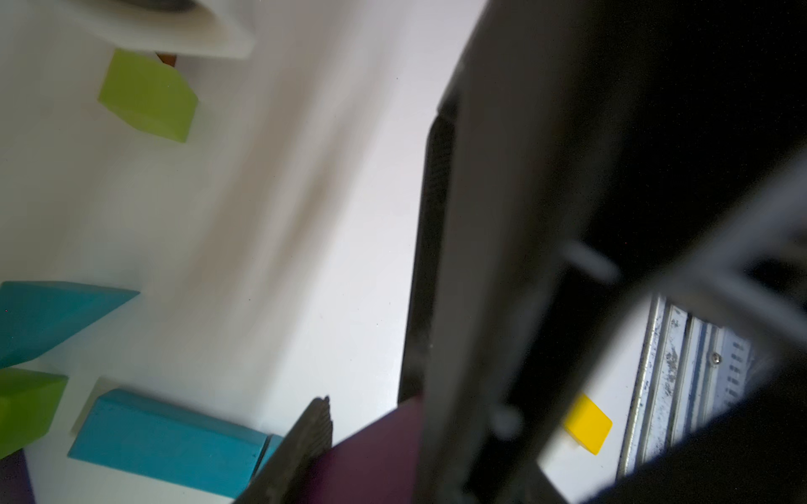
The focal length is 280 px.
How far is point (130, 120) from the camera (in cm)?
16.1
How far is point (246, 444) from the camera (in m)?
0.17
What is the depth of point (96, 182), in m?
0.17
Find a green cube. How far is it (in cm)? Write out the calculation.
Pixel: (148, 96)
Endpoints: (137, 129), (162, 63)
Span in the image = √((162 − 137)² + (129 − 63)²) = 71 px
Actual span ≈ 4.0 cm
Depth = focal length × actual span ÷ span in the image = 280 × 4.0 ÷ 71 = 15.8 cm
